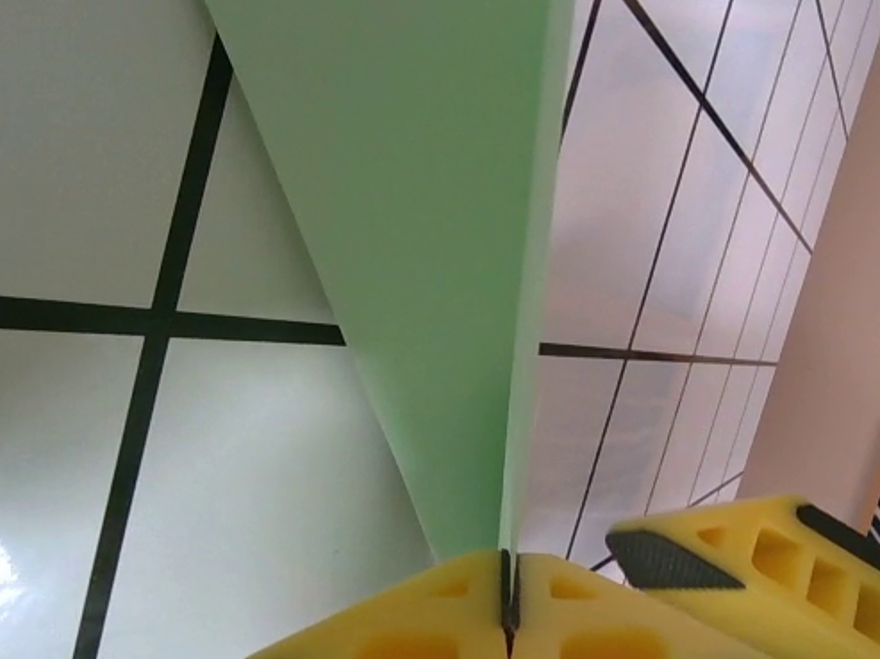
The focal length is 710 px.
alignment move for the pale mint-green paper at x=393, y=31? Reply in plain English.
0.8 in to the left and 2.5 in up to line up with the pale mint-green paper.
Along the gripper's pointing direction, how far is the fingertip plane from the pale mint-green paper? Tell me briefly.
2.5 in along the approach axis.
